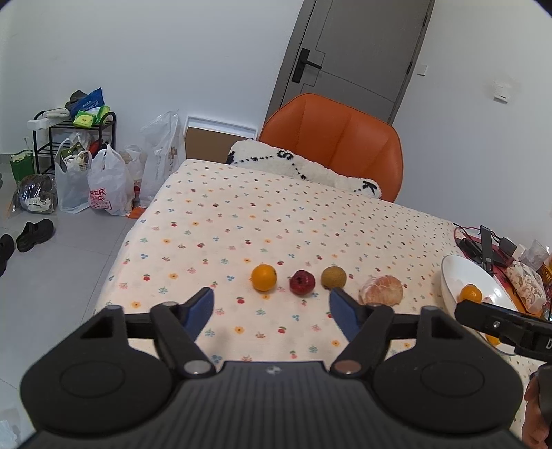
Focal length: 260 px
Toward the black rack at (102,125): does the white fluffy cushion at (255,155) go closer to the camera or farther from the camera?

farther

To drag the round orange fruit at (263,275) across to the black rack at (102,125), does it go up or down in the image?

up

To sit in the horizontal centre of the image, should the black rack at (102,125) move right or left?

right

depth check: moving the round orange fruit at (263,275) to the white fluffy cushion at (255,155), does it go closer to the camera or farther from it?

farther

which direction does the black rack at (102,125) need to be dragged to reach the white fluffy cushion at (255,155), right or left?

right

